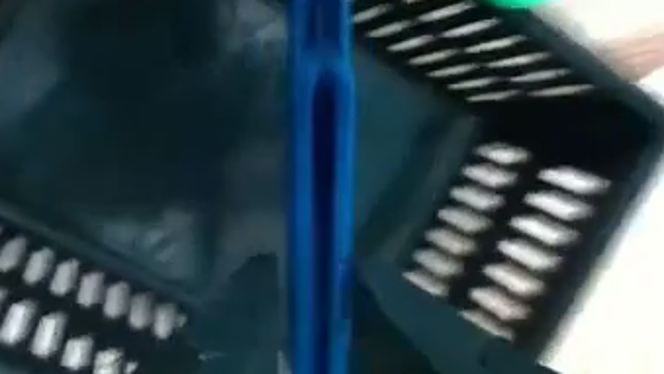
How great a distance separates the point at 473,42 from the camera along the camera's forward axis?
0.147m

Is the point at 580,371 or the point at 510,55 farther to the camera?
the point at 580,371

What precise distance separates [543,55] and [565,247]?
0.045 meters

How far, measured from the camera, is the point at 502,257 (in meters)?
0.165

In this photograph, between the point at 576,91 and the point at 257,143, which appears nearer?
the point at 576,91

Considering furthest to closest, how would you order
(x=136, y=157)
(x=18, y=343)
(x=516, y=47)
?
(x=136, y=157) → (x=516, y=47) → (x=18, y=343)

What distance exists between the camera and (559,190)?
0.529 feet

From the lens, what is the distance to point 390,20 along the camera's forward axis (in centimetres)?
15.2

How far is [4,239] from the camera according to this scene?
0.472 ft

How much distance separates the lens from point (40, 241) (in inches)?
6.01

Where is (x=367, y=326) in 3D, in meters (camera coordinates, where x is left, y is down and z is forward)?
(-0.004, 0.019, 0.086)

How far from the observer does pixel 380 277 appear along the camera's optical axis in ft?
0.313

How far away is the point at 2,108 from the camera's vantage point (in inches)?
5.82

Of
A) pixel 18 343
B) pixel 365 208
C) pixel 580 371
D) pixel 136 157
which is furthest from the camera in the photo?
pixel 580 371

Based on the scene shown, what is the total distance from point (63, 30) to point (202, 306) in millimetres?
83

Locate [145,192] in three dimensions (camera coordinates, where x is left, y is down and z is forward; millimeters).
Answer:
(50, 2, 165)

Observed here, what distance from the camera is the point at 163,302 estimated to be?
6.54 inches

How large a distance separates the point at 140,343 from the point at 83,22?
0.260 feet

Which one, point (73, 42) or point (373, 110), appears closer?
point (73, 42)

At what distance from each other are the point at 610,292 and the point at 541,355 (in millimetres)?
93

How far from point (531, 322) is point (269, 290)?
3.39 inches

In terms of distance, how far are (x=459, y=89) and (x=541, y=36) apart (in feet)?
0.135

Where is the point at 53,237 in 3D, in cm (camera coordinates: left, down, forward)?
(7.2, 1.3, 15.7)
